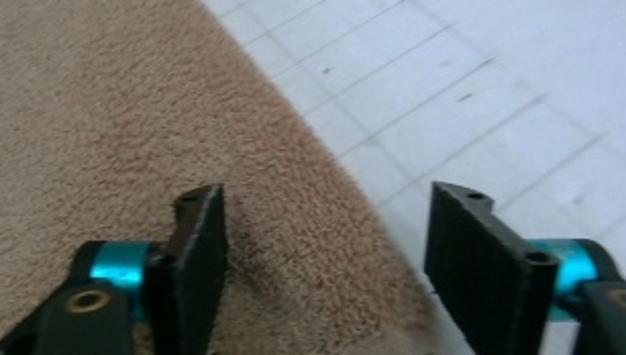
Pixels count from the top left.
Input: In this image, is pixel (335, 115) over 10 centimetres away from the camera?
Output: Yes.
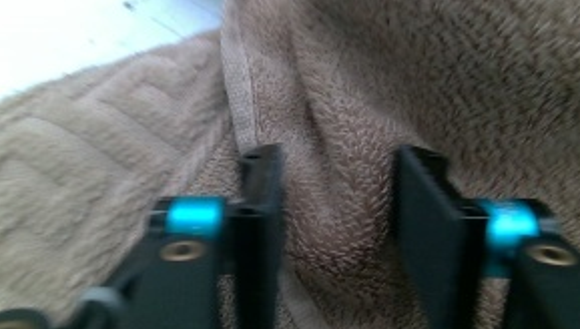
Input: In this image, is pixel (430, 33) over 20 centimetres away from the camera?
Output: No.
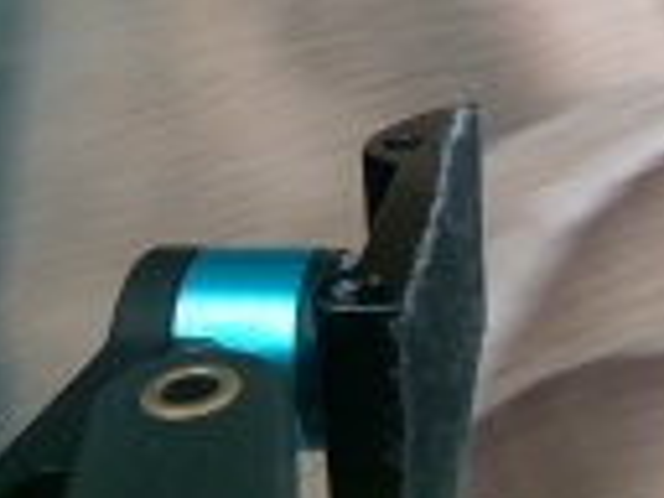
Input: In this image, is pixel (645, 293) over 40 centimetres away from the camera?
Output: No.
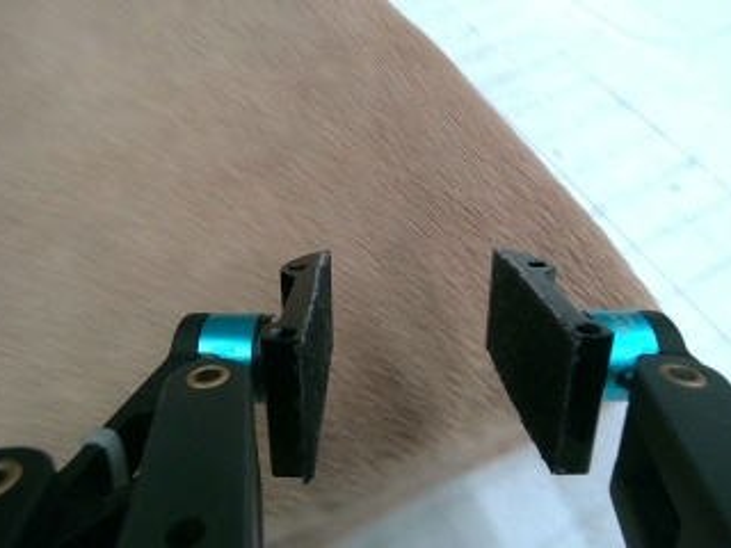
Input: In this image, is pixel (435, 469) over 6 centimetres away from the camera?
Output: Yes.
